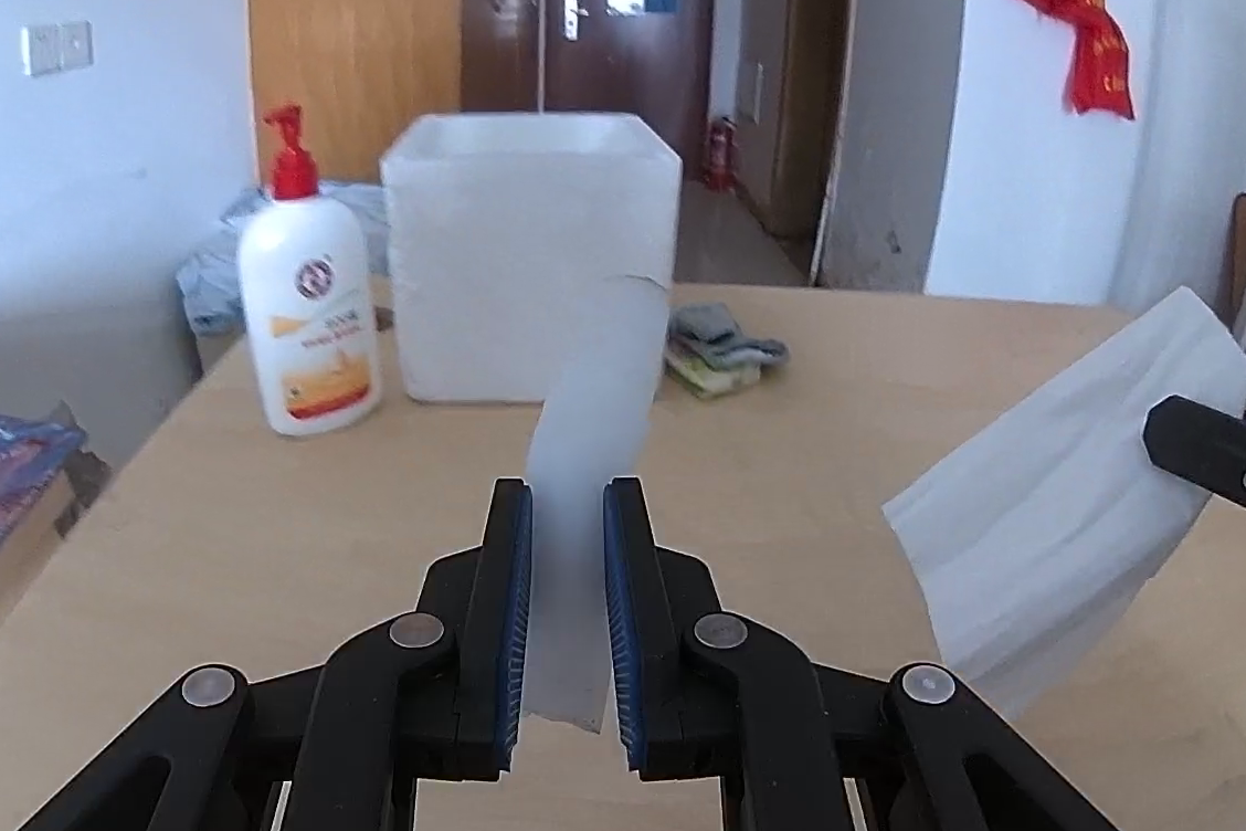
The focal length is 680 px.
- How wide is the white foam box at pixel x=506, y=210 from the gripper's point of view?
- About 16.7 cm.
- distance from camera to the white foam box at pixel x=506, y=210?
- About 37.5 cm.
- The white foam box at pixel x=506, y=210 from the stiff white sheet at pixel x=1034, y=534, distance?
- About 30.6 cm.
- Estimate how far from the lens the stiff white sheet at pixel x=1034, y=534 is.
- About 13.3 cm.
